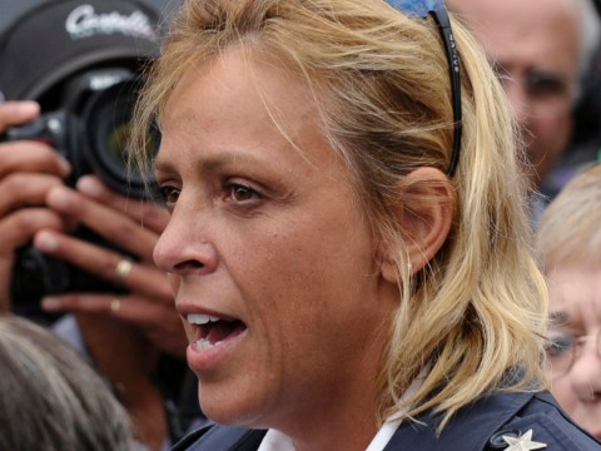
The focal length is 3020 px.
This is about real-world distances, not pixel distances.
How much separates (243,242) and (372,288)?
9.6 inches

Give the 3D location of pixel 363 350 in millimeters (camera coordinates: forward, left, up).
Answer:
(4679, -98, -193)

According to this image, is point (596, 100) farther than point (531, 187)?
Yes

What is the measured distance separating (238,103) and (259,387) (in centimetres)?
44

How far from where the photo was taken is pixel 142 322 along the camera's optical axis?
22.5 ft

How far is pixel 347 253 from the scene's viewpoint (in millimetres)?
4601

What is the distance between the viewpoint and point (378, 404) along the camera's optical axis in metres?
4.69

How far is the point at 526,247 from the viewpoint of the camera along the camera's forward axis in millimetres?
4977

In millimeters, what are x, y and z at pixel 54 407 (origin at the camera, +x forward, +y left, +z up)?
(5059, 412, -305)

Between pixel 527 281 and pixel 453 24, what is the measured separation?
0.45 m

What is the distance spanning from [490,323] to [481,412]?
0.19 metres

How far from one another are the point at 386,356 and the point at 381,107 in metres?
0.39

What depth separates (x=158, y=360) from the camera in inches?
283

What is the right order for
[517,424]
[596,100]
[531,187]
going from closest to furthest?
[517,424], [531,187], [596,100]

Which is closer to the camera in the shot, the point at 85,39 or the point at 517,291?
the point at 517,291

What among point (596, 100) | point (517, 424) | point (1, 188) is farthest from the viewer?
point (596, 100)

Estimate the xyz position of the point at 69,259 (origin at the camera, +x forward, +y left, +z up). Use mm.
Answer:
(6724, 514, -77)

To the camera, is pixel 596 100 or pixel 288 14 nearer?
pixel 288 14

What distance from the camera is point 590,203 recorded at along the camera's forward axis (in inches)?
247

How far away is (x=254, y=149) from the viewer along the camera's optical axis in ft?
15.0

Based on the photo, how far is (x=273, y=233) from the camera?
14.9 feet

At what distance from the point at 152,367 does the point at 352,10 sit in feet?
8.35

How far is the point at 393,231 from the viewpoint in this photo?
4.69 meters
